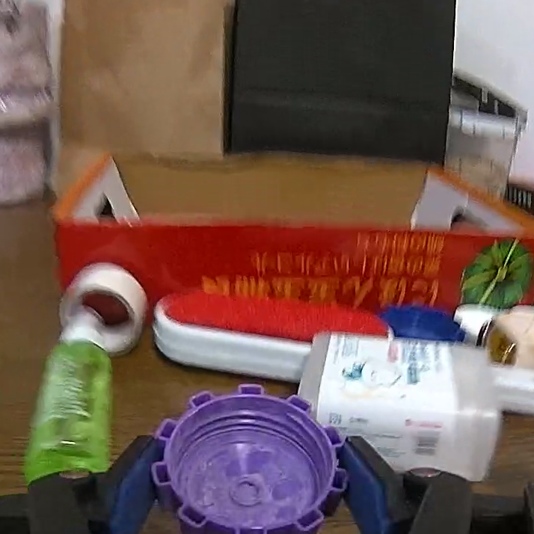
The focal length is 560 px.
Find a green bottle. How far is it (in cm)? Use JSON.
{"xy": [71, 404], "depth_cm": 22.1}
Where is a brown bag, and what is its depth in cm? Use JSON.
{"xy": [143, 66], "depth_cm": 60.6}
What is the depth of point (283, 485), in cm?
14.5
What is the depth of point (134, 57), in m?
0.603
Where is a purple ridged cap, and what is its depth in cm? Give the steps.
Pixel: (247, 471)
Endpoints: (158, 491), (338, 456)
Size in the image = √((338 − 158)² + (491 − 456)²) = 183 px
True size ≈ 4.6 cm
Distance from the camera = focal length × true size ÷ size in the image = 560 × 4.6 ÷ 183 = 14.1 cm
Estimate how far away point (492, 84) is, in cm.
70.2
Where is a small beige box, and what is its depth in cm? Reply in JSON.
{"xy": [532, 341], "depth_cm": 28.6}
